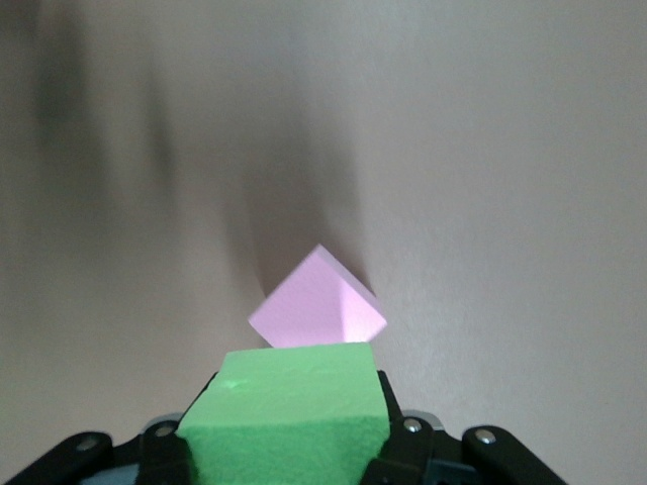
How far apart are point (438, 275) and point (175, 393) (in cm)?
22.4

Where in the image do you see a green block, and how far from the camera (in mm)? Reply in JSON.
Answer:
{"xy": [288, 412], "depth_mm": 109}

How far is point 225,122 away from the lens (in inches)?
11.42

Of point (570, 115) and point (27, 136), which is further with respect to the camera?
point (27, 136)

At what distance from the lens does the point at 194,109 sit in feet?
0.954

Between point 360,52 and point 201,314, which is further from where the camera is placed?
point 201,314

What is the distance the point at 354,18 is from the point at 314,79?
0.051m

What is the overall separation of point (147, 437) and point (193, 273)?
0.200 metres

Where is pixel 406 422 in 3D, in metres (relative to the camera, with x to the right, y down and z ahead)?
(0.024, 0.052, 0.114)

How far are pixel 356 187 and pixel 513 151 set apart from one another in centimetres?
11.5

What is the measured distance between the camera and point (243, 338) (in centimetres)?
30.1

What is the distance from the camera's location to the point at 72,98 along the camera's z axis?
0.296m

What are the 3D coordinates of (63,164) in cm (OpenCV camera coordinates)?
(-20.4, -6.2, 30.0)

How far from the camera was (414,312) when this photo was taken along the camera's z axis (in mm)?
291

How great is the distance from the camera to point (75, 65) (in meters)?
0.294

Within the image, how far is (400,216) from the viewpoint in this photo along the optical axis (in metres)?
0.287

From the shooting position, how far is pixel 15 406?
0.317m
